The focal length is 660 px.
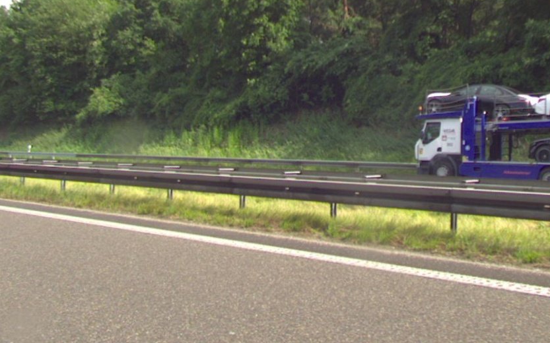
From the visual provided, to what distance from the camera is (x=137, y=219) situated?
11266 mm

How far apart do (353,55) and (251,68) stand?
8.35 metres

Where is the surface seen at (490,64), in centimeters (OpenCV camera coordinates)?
(1173, -566, 3496)

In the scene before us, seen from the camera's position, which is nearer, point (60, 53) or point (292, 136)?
point (292, 136)

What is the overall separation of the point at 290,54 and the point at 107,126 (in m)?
22.3

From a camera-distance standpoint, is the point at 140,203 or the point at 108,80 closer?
the point at 140,203

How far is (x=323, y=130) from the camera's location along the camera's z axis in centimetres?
4398

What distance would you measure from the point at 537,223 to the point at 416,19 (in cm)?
3706

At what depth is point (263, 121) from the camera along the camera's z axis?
49266mm

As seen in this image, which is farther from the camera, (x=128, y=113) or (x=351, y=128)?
(x=128, y=113)

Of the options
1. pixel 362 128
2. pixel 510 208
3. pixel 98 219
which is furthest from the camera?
pixel 362 128

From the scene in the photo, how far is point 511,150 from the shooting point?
24.3 m

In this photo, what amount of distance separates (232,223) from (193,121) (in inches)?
1756

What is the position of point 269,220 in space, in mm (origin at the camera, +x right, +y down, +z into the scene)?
(-82, 702, 9827)

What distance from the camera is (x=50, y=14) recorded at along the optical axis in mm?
65980

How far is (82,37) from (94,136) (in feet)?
35.5

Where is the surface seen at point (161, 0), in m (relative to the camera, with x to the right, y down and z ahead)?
(-11.03, -16.28, 63.85)

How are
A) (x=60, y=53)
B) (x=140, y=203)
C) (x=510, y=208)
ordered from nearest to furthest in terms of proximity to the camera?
1. (x=510, y=208)
2. (x=140, y=203)
3. (x=60, y=53)

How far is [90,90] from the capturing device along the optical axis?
6724 cm

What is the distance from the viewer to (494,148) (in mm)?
24937

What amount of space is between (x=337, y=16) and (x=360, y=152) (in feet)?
66.4

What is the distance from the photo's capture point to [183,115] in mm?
54560

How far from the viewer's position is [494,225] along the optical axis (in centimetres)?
826
